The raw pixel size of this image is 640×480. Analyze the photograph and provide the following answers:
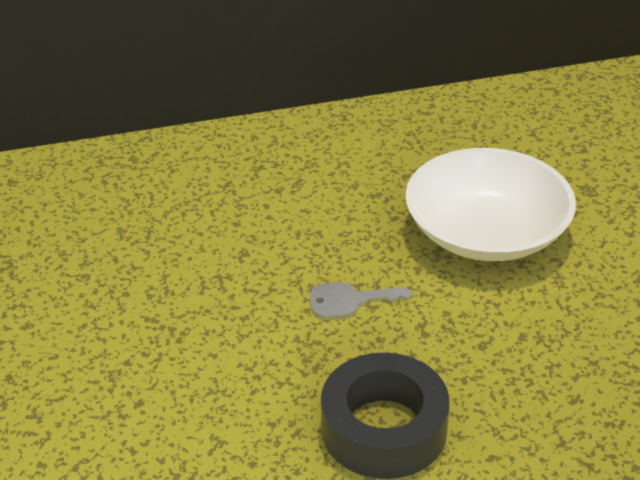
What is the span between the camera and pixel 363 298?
0.56m

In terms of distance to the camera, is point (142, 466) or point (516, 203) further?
point (516, 203)

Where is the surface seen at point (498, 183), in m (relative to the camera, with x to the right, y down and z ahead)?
(0.093, -0.030, 0.615)

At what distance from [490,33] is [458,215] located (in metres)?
0.14

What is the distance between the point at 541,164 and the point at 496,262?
6.2 centimetres

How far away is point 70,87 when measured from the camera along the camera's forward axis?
0.64m

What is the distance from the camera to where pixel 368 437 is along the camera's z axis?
47.2 centimetres

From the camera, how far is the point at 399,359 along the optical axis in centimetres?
50.5

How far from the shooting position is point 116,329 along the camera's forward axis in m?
0.55

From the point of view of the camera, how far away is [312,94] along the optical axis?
0.69 m

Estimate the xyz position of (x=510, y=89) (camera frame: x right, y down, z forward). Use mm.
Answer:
(113, -89, 699)

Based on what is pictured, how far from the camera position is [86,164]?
2.127 ft

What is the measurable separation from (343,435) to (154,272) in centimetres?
15.3

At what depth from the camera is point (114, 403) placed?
20.23 inches

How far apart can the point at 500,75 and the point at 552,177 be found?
0.13 metres

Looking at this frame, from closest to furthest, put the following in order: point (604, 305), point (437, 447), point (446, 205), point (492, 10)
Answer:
point (437, 447), point (604, 305), point (446, 205), point (492, 10)

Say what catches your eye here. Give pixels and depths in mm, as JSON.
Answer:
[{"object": "key", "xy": [348, 299], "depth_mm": 558}]

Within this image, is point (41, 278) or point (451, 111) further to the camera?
point (451, 111)
